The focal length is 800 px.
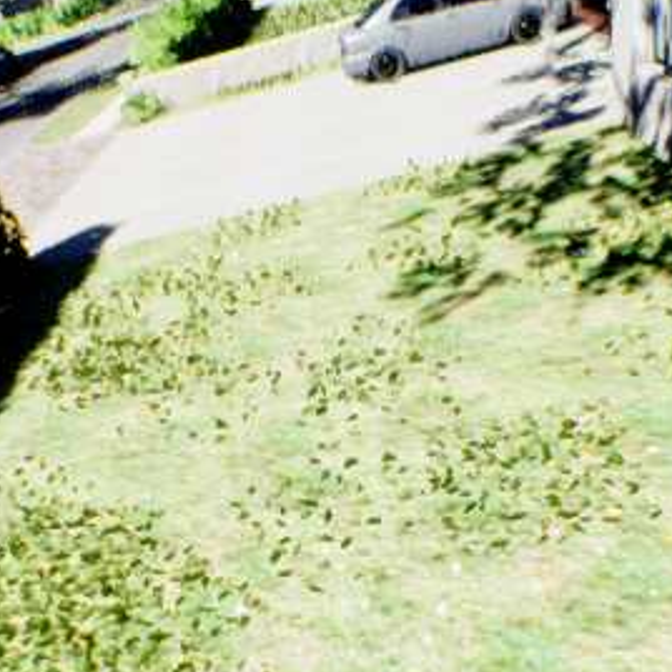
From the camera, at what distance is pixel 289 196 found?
13317 mm

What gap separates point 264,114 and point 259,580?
15.8 meters

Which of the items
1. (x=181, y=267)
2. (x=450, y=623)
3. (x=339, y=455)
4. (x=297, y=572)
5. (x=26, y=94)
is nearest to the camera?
(x=450, y=623)

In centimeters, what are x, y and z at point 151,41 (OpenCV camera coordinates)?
(-512, -784, 2444)

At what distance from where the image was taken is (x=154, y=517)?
6322 mm

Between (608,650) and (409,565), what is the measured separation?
1.42m

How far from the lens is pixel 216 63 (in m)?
23.7

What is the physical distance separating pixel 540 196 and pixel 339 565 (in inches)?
264

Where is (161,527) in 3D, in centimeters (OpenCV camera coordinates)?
(-138, 154, 617)

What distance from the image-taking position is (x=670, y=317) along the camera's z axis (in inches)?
281

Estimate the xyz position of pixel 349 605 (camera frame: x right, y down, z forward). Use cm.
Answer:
(9, 173, 489)

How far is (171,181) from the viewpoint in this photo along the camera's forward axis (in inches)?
640

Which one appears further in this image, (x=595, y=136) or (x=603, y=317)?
(x=595, y=136)

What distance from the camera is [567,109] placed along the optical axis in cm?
1363

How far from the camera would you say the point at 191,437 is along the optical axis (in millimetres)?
7281

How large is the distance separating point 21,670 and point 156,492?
6.27ft

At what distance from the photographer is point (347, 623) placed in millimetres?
4760

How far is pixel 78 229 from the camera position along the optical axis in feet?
49.0

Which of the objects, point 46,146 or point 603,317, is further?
point 46,146

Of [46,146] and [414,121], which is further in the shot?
[46,146]

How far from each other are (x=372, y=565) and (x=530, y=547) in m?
1.04

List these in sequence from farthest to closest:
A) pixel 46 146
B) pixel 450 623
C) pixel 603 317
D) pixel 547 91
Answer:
1. pixel 46 146
2. pixel 547 91
3. pixel 603 317
4. pixel 450 623

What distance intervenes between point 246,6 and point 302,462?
37389 mm
